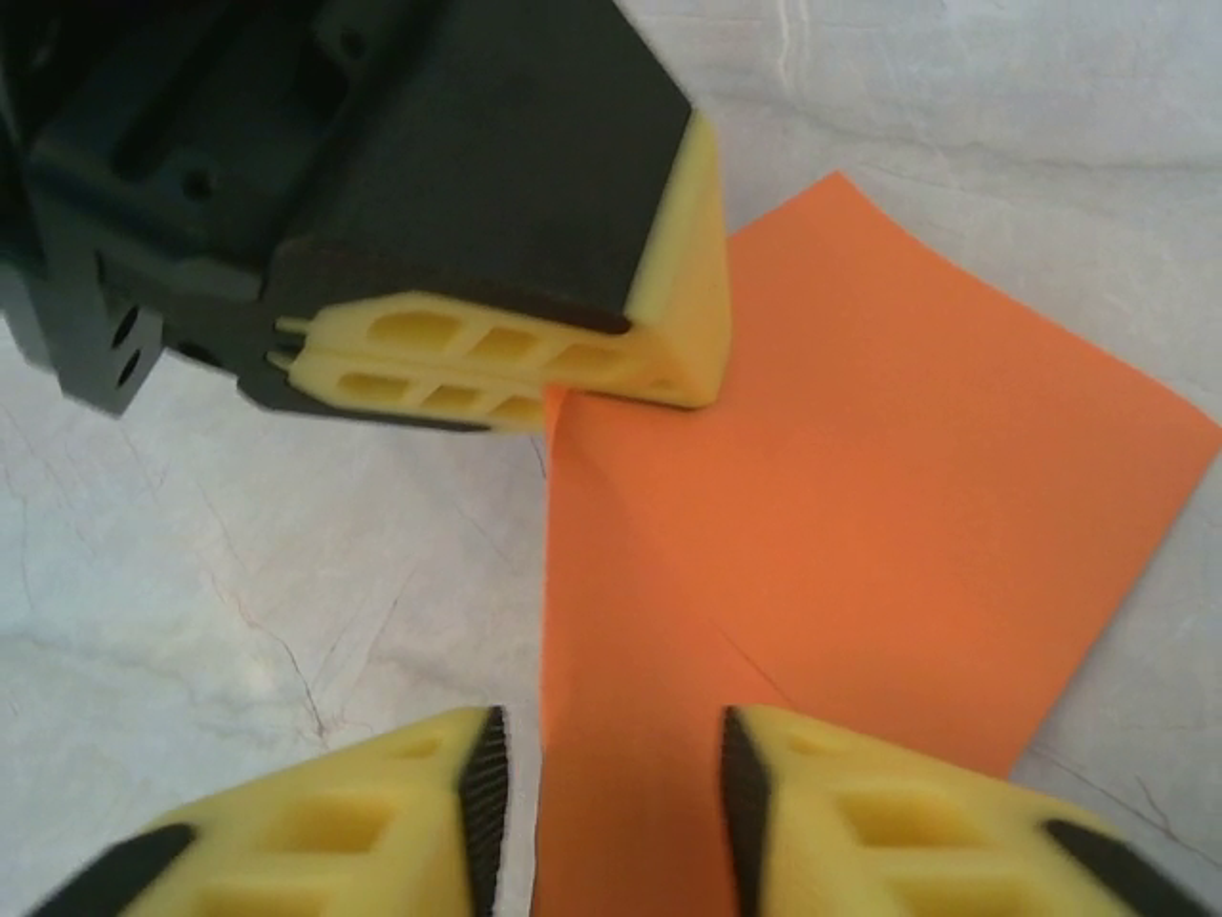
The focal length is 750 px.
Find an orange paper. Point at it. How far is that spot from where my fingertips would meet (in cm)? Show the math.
Where the fingertips would meet: pixel (614, 744), depth ≈ 9.3 cm
Orange paper: pixel (888, 543), depth ≈ 13.4 cm
Forward = object depth - fingertip depth = 13.4 - 9.3 = 4.1 cm
Right of the fingertips ≈ 5.0 cm
Down from the fingertips ≈ -2.0 cm
Total distance = √(forward² + right² + down²) = √(4.1² + 5.0² + (-2.0)²) = 6.8 cm
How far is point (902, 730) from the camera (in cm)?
12.2
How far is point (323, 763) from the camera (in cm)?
7.4
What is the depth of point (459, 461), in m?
0.186
